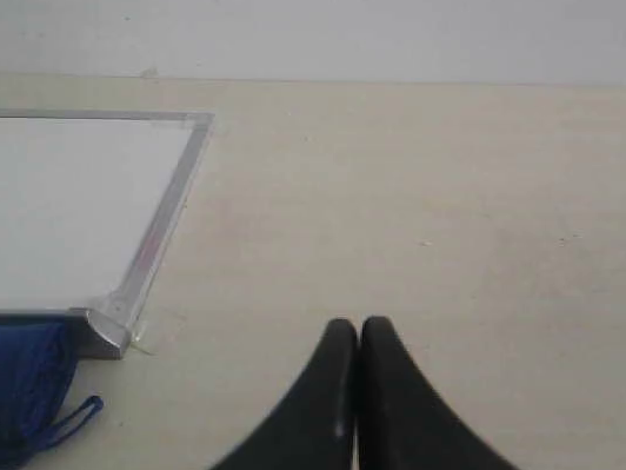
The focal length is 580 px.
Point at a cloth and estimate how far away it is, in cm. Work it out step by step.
Location: (25, 398)
Endpoints: (47, 317), (47, 450)
Apparent span = 450 − 317 = 133 px
Physical span ≈ 6.9 cm
Distance from the camera = focal length × physical span / apparent span = 580 × 6.9 / 133 = 30.1 cm
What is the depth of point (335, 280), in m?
0.392
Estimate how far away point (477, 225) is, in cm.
44.6
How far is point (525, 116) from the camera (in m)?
0.605
